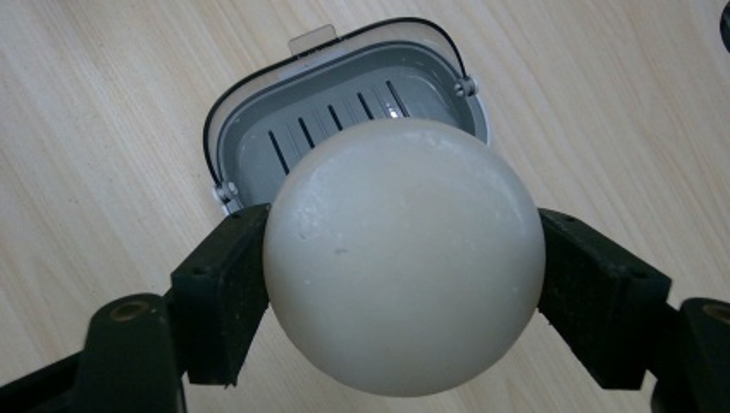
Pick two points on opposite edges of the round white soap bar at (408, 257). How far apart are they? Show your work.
True size ≈ 6.3 cm
Edges: (264, 257), (543, 257)
Size in pixels = 543 - 264 = 279 px
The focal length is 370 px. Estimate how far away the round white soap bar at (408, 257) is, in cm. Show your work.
Depth = focal length * true size / size in pixels = 370 * 6.3 / 279 = 8.4 cm
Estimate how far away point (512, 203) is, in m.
0.080
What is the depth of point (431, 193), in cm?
7.7
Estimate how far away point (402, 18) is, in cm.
22.2
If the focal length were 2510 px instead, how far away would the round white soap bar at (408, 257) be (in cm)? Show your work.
Depth = focal length * true size / size in pixels = 2510 * 6.3 / 279 = 56.7 cm
